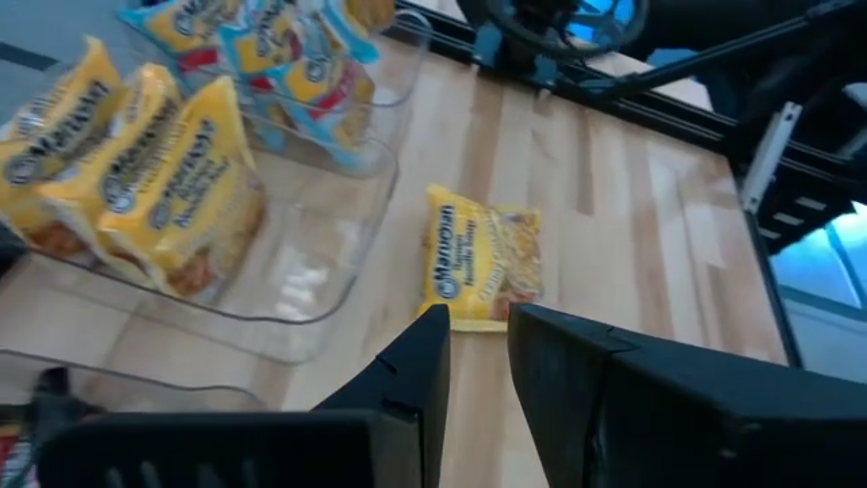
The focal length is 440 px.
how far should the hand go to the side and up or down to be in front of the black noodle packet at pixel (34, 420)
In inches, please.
Left 8.5 inches, down 4.0 inches.
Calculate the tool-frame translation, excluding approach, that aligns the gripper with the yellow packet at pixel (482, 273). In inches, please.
Right 1.2 inches, down 4.0 inches.
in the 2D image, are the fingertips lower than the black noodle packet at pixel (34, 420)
No.
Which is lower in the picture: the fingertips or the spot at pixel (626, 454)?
The spot at pixel (626, 454).
